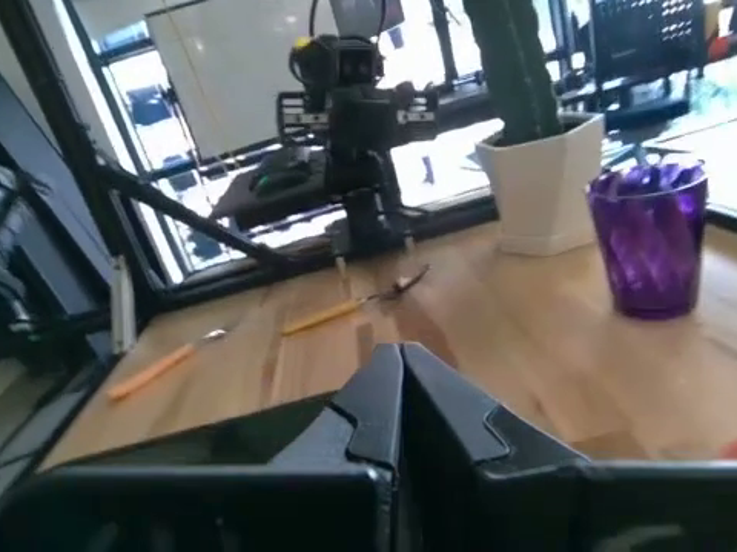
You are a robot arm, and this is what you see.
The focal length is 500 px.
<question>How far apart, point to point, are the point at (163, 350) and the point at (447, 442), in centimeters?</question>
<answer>64.9 cm</answer>
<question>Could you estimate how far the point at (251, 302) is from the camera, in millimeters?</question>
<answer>729 mm</answer>
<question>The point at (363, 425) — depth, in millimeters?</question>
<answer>68 mm</answer>
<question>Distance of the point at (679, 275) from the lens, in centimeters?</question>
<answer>40.6 cm</answer>
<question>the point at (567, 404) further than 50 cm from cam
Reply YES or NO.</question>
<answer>NO</answer>
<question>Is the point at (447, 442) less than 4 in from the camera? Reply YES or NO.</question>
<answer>YES</answer>
